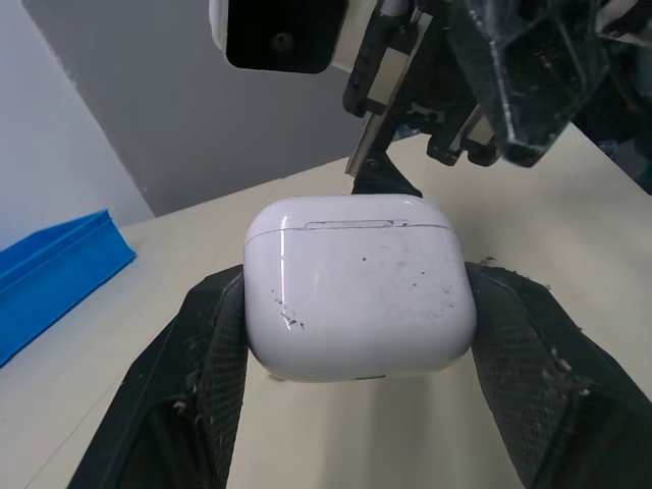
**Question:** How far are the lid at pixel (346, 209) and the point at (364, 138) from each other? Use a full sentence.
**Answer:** The Euclidean distance from the lid at pixel (346, 209) to the point at (364, 138) measures 61 mm.

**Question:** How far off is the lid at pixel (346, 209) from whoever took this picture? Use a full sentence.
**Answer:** Judging by eye, the lid at pixel (346, 209) is 92 mm from the camera.

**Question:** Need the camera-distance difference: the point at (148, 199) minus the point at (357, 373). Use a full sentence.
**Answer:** Along the optical axis, the point at (148, 199) is offset behind the point at (357, 373) by 788 mm.

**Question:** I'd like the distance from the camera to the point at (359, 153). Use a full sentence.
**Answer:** The point at (359, 153) has a depth from the camera of 147 mm.

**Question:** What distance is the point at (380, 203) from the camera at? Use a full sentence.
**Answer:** The camera is separated from the point at (380, 203) by 93 mm.

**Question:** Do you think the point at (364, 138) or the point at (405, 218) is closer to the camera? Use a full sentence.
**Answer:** In this photo, of the point at (364, 138) and the point at (405, 218), the one closer to the camera is the point at (405, 218).

